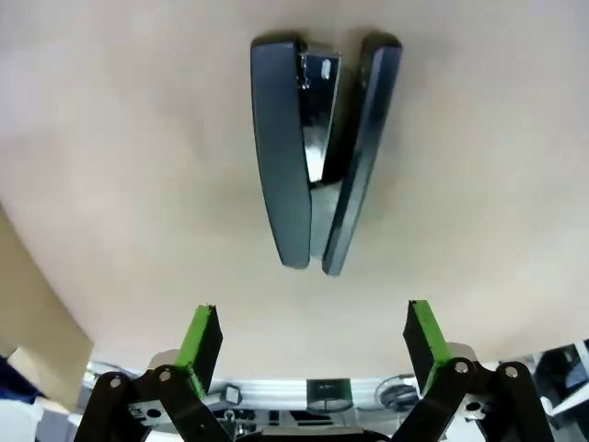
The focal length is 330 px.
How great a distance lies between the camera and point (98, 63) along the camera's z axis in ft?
0.425

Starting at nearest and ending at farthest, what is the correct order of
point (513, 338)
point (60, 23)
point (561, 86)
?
point (60, 23) → point (561, 86) → point (513, 338)

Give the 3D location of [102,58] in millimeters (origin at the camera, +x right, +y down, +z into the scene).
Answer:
(-92, -82, 128)

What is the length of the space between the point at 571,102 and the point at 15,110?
0.325 meters

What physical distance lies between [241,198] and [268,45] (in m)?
0.092

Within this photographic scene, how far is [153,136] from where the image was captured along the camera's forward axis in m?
0.157

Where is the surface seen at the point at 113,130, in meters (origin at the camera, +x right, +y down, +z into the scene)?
(-0.095, -0.051, 0.153)

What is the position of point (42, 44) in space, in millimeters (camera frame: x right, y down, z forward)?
(-129, -94, 118)

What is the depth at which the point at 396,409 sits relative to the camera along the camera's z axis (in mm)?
747

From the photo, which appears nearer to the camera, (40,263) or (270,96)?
(270,96)

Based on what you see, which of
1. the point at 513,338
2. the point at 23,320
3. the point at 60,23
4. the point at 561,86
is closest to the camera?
the point at 60,23

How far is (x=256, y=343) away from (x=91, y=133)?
8.31 inches

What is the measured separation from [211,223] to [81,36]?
0.128 m

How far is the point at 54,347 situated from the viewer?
0.226 metres

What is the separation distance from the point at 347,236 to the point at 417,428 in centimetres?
9.9

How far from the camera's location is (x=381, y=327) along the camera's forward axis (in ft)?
0.876

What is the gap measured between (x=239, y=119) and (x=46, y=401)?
332 mm

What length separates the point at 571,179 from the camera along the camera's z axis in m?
0.172

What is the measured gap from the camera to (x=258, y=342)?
278 mm

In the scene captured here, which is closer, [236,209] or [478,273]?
[236,209]

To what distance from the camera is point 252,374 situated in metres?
0.319

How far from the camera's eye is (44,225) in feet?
0.628
